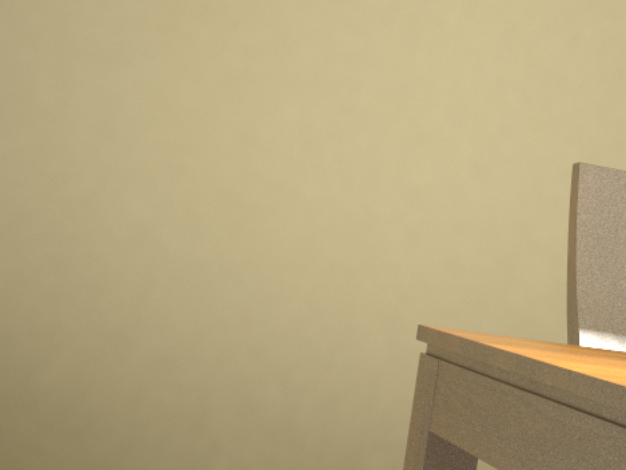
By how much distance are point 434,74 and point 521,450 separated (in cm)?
312

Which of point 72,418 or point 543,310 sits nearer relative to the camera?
point 72,418

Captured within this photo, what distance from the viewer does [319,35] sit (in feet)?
12.9

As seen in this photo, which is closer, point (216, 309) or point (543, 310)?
point (216, 309)

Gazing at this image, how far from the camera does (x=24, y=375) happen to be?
3738mm

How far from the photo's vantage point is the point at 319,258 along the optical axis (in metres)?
3.94

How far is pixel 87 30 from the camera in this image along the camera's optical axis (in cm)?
376

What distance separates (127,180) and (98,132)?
0.17 metres

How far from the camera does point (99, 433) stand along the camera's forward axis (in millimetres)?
3790

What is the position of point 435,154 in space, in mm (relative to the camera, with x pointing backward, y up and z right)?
(-4016, 276, 419)

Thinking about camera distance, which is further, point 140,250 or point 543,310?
point 543,310

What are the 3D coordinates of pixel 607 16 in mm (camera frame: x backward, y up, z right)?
(-4149, 783, 1057)

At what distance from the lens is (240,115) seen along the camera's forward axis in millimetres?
3867

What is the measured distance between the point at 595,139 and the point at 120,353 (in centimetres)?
179

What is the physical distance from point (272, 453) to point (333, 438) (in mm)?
204

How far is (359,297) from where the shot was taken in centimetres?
397

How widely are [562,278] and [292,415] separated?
1.06 meters

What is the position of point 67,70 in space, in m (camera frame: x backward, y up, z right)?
(-3.74, 0.51, -0.76)

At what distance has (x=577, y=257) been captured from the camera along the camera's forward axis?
1493mm

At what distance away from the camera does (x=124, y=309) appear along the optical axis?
3.80 meters

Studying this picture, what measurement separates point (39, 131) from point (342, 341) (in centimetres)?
118
